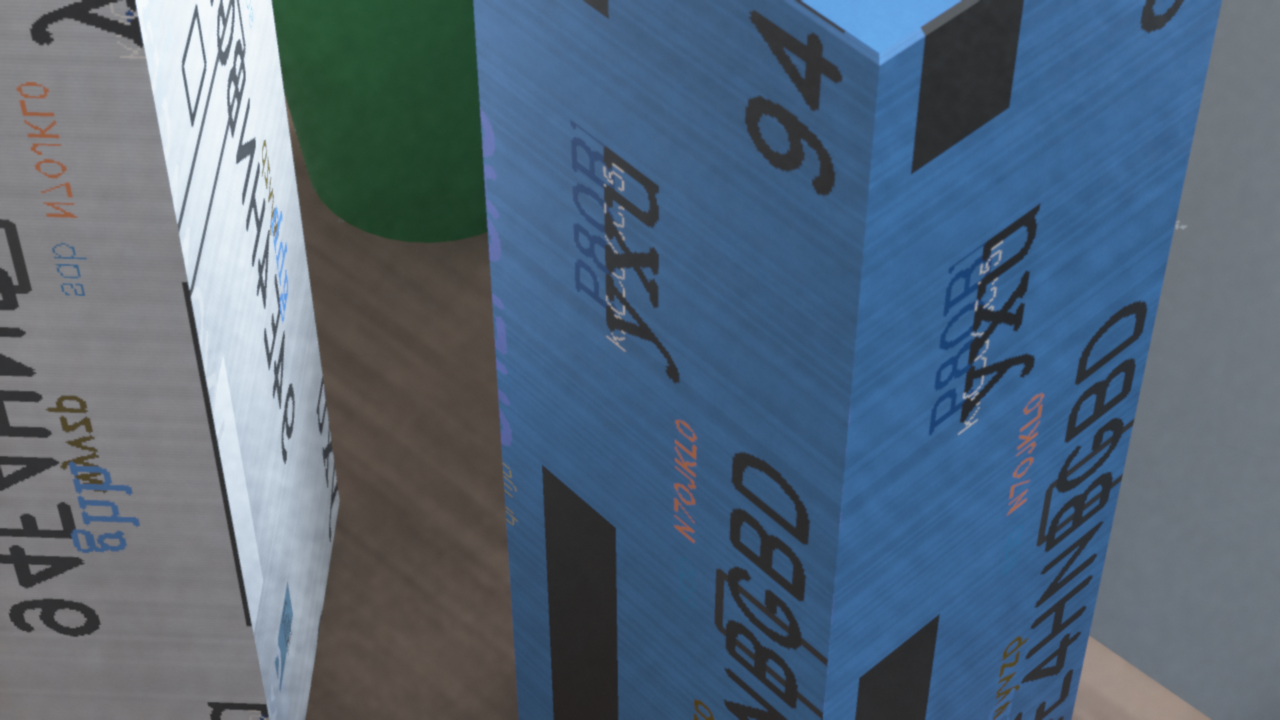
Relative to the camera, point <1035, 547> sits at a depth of 40 centimetres.
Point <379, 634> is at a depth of 50 centimetres.
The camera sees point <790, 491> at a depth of 35 centimetres.
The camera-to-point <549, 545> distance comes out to 42 centimetres.
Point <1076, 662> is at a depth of 44 centimetres.
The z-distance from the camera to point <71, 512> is 41 centimetres.
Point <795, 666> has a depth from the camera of 38 centimetres.
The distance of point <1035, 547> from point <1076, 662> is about 5 centimetres.
